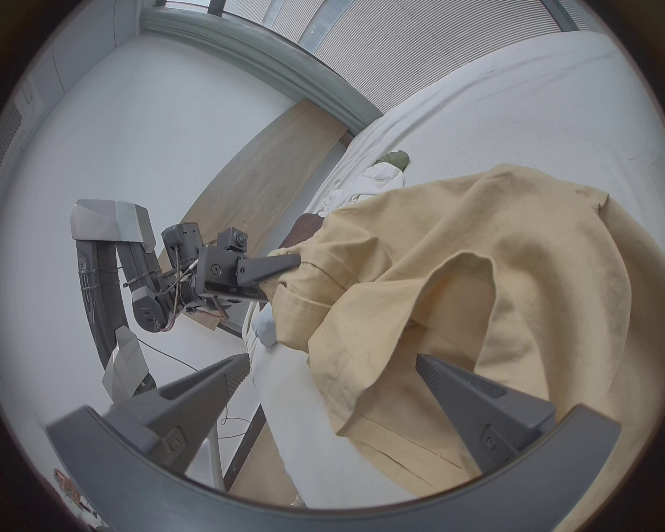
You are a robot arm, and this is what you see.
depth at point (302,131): 94.4 cm
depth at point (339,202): 37.5 cm
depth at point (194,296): 19.5 cm
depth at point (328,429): 16.2 cm
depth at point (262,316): 36.7 cm
